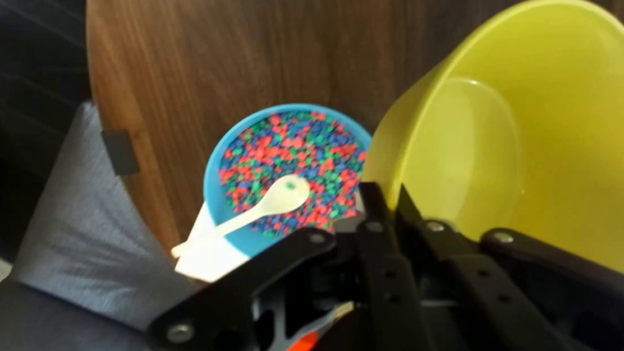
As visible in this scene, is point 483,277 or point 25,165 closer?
point 483,277

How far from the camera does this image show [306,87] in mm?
418

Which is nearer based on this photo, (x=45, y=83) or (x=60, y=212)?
(x=60, y=212)

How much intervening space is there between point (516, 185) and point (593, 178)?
0.040m

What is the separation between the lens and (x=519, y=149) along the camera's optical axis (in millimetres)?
252

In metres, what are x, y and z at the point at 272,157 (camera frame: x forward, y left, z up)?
(0.401, 0.039, 0.018)

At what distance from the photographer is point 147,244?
1224mm

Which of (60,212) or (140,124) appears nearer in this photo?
(140,124)

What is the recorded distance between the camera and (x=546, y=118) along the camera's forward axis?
0.235m

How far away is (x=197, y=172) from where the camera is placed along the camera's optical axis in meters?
0.453

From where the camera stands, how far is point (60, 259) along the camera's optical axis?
49.18 inches

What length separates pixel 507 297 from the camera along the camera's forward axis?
90mm

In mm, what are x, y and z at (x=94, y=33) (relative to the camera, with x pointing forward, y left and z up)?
(385, 206, 135)

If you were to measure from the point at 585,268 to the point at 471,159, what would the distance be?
14.0cm

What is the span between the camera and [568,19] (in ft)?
0.579

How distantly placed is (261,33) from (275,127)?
0.093 metres

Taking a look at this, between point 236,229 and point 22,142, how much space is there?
57.81 inches
